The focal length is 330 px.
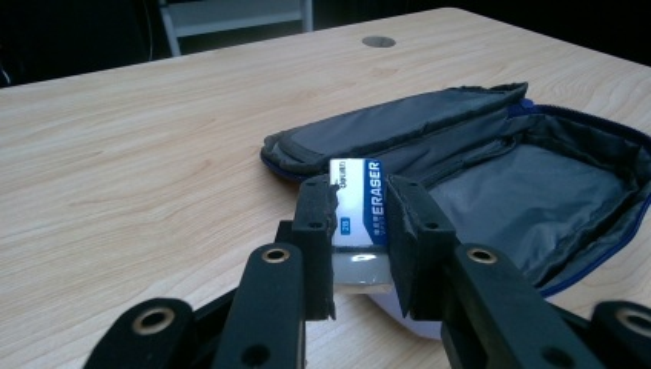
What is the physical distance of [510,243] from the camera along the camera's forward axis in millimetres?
193

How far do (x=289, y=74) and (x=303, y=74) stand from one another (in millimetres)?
16

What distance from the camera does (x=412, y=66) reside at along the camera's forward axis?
1.381 ft

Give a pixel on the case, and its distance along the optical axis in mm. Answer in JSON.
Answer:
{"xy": [507, 177], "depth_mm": 250}

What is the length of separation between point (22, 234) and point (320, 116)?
241mm

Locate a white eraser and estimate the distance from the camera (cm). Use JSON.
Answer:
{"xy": [356, 211], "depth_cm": 10.4}

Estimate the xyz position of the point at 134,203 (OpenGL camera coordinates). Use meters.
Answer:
(-0.134, -0.013, -0.233)

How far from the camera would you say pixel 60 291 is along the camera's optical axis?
0.599 ft

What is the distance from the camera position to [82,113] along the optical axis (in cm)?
32.0

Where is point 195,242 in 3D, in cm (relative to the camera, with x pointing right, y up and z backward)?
(-8.2, -3.6, -20.9)

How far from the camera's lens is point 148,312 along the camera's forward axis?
5.8 cm

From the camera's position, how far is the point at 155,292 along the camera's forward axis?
184 mm

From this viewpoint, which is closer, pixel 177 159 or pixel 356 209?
pixel 356 209

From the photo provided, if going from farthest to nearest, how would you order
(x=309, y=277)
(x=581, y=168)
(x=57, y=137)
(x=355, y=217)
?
(x=57, y=137) > (x=581, y=168) > (x=355, y=217) > (x=309, y=277)

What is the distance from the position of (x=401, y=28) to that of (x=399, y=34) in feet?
0.10

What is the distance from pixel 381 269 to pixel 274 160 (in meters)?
0.15

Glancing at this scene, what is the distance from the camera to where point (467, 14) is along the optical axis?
59.5cm

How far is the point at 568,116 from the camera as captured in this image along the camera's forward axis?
261mm

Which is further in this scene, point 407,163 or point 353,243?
point 407,163
